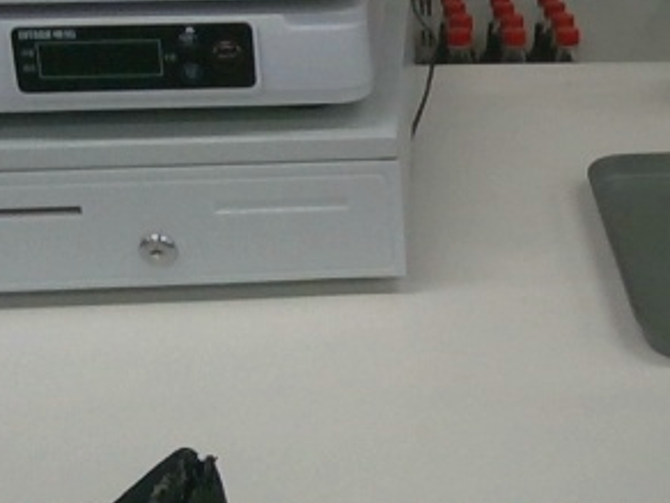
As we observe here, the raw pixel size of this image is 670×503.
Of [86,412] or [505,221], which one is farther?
[505,221]

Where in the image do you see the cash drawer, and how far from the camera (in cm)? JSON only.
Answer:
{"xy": [76, 214], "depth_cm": 58.1}

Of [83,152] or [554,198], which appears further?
[554,198]

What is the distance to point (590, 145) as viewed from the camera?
0.769m

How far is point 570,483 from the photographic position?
1.418 feet

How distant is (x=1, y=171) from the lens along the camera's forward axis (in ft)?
1.876

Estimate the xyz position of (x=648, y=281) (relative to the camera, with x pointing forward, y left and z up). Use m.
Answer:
(0.572, -0.200, -0.019)

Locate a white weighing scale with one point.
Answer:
[76, 12]

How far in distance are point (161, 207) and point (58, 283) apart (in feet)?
0.284

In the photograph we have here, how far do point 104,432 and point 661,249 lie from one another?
0.364 meters

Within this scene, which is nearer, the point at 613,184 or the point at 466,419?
the point at 466,419

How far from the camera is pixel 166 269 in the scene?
0.595 m

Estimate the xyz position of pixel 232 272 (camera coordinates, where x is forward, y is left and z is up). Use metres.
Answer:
(0.591, 0.061, -0.013)

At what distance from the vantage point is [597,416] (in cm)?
47.1

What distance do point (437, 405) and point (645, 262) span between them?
0.638ft

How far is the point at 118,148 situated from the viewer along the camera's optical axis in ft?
1.831

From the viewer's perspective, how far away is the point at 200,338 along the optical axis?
571 millimetres

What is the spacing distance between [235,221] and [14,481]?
18.6 centimetres

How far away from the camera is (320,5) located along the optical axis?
20.78 inches
